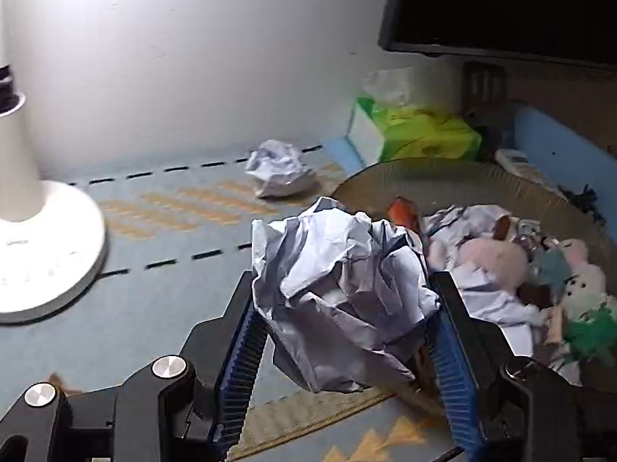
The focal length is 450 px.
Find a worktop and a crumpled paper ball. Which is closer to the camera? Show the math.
Worktop: pixel (130, 287), depth ≈ 30.4 cm
Crumpled paper ball: pixel (340, 294), depth ≈ 9.8 cm
Compare the depths: 9.8 < 30.4
Closer: crumpled paper ball
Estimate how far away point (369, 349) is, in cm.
9.7
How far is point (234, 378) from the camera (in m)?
0.08
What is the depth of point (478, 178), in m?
0.42
